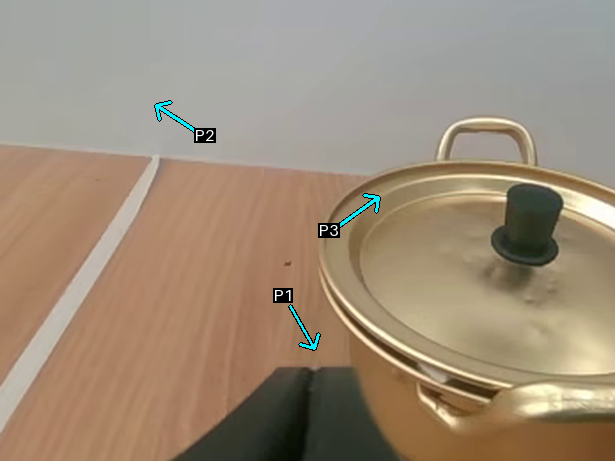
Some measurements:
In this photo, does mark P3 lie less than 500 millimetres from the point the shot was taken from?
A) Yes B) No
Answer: A) Yes
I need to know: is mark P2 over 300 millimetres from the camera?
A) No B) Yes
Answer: B) Yes
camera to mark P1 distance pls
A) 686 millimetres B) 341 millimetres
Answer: B) 341 millimetres
